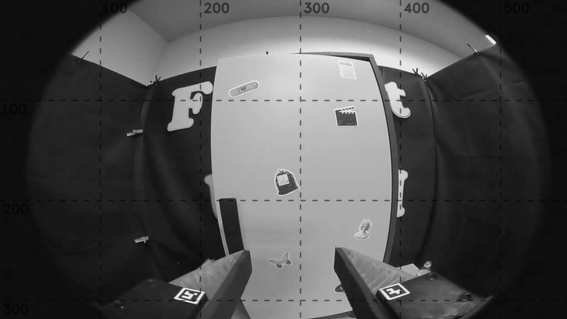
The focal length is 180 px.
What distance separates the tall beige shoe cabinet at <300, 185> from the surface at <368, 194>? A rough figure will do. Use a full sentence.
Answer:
The tall beige shoe cabinet at <300, 185> and the surface at <368, 194> are 6 in apart.
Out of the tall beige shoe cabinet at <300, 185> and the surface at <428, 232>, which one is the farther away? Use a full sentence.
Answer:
Of the two, the tall beige shoe cabinet at <300, 185> and the surface at <428, 232>, the farther is the surface at <428, 232>.
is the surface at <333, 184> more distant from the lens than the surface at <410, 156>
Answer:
no
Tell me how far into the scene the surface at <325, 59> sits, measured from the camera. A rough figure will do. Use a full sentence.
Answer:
The camera sees the surface at <325, 59> at a depth of 14 in.
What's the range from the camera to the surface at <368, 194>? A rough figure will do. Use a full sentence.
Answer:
The surface at <368, 194> lies at roughly 13 in from the camera.
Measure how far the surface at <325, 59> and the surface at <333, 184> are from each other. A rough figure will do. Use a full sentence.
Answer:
Taking depth into account, the surface at <325, 59> and the surface at <333, 184> are 13 in apart.
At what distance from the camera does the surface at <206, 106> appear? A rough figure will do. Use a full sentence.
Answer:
The surface at <206, 106> is at a depth of 37 in.
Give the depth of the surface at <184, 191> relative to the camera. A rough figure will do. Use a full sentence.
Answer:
Measured from the camera, the surface at <184, 191> is 35 in away.
